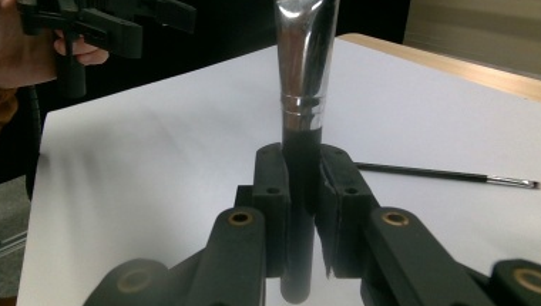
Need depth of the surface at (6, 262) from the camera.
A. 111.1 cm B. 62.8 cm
A
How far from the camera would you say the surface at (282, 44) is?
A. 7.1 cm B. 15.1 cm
A
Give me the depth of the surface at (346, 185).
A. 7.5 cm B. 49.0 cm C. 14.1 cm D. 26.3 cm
A
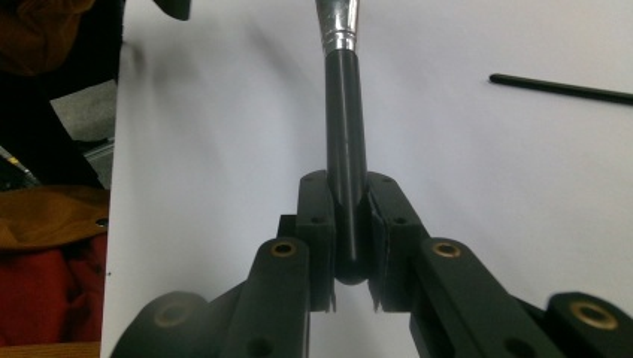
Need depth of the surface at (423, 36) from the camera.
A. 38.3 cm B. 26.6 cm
B
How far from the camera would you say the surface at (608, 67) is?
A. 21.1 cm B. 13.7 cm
A
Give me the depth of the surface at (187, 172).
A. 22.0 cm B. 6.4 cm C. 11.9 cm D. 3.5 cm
A
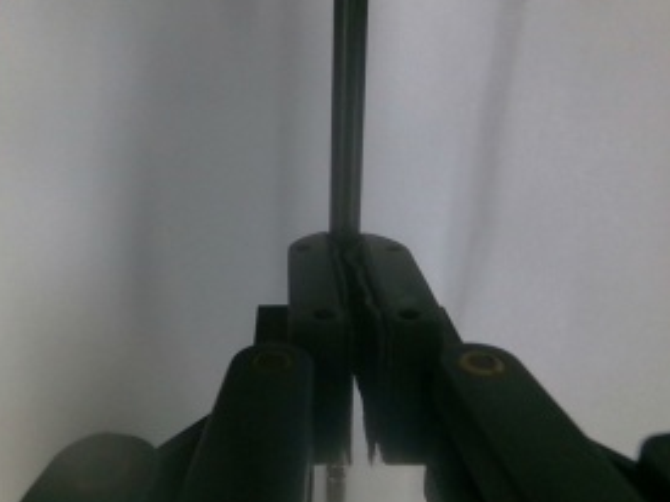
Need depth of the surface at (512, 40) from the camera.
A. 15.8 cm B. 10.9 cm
A
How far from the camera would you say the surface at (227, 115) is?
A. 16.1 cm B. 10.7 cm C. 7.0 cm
A
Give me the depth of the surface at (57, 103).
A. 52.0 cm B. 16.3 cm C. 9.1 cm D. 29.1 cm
B
